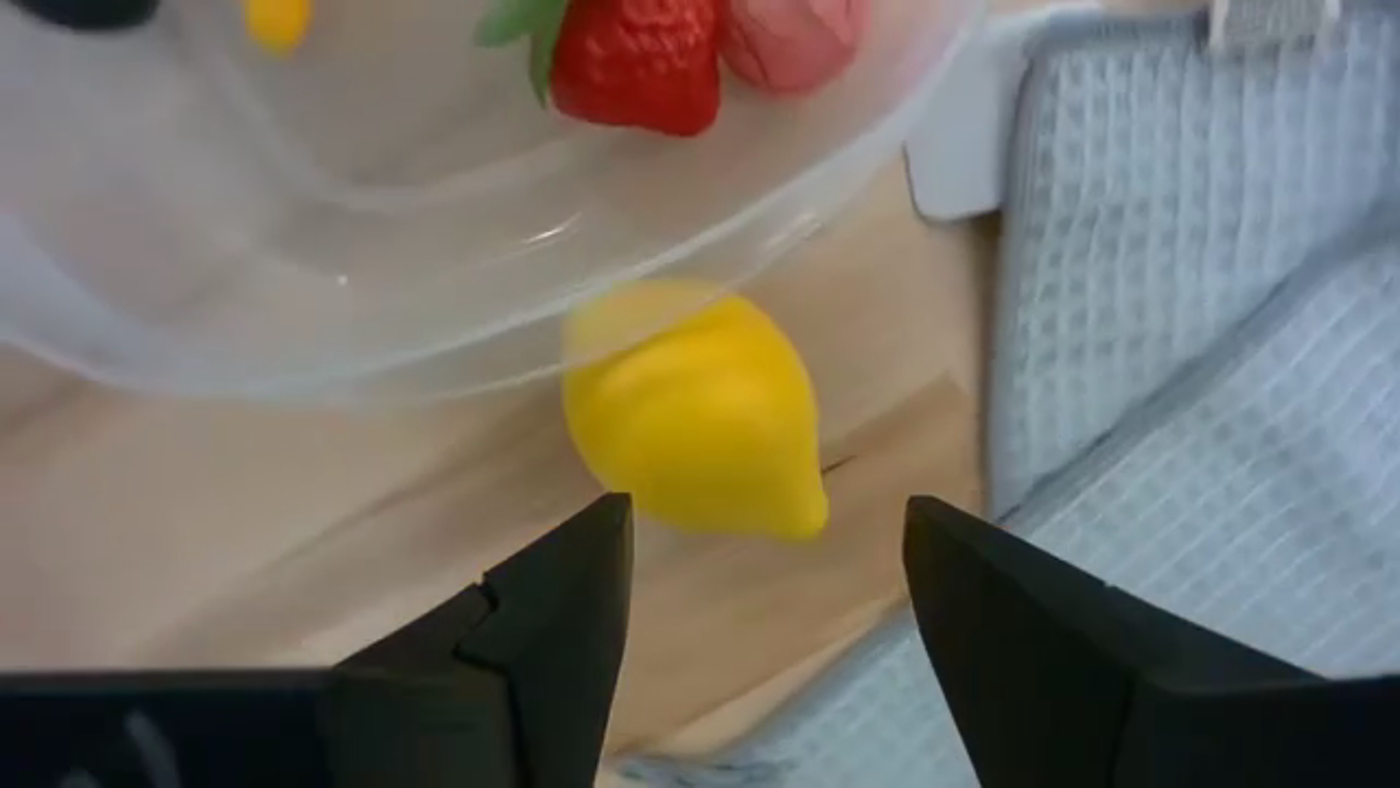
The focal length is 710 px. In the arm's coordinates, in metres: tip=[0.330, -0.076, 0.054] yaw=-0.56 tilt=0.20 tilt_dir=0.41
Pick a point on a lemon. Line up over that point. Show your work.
Lemon: pixel (696, 416)
Spot straight below the gripper: (752, 487)
Error right in the picture ≈ -0.011 m
Error up in the picture ≈ 0.013 m
Picture right, in the arm's axes = (cos(yaw), sin(yaw)) = (cos(-0.56), sin(-0.56)) = (0.847, -0.531)
Picture up, in the arm's axes = (-sin(yaw), cos(yaw)) = (0.531, 0.847)
Move = error right · picture right + error up · picture up = -0.011 · (0.847, -0.531) + 0.013 · (0.531, 0.847) = (-0.002, 0.017) m
Target = tip + move = (0.330, -0.076) + (-0.002, 0.017) = (0.328, -0.059) m
Length of the move = √((-0.002)² + 0.017²) = 0.017 m
Lined up already (within 0.02 m)? 0.017 < 0.02, so yes
